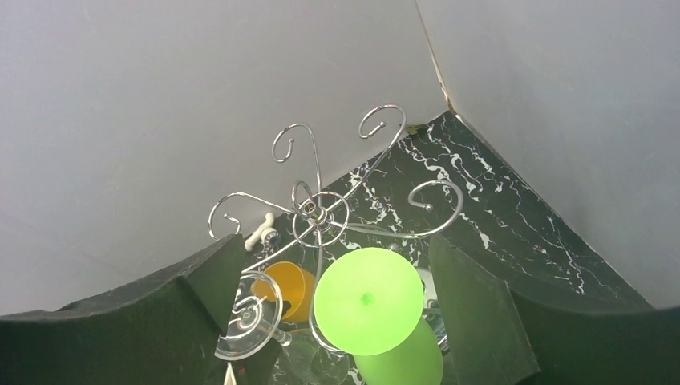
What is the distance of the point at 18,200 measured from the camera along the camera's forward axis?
0.593m

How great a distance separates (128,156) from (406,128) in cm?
54.4

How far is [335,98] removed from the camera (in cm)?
66.1

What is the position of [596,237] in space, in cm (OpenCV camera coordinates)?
(34.0, 5.6, 45.7)

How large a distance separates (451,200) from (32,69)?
67.4 cm

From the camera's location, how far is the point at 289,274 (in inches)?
20.36

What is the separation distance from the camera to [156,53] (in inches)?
20.21

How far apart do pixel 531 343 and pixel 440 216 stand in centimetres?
57.2

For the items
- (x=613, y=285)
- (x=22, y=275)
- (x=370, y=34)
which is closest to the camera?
(x=613, y=285)

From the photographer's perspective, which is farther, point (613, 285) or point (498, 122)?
point (498, 122)

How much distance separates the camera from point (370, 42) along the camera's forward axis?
23.88 inches

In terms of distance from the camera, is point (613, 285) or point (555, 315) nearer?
point (555, 315)

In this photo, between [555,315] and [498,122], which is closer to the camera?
[555,315]

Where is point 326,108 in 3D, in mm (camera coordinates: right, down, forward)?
(-27, -168, 669)

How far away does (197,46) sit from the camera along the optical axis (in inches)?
20.69

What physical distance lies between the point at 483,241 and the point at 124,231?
0.691 m

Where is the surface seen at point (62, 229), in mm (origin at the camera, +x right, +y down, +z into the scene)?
(-532, 65, 657)

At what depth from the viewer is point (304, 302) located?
50.4 cm

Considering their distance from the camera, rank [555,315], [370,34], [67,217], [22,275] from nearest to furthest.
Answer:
[555,315] → [370,34] → [67,217] → [22,275]

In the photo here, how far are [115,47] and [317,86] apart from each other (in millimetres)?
313

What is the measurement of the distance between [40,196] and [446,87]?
30.60 inches

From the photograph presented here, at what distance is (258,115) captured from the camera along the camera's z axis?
63.5 centimetres

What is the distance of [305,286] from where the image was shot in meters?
0.506
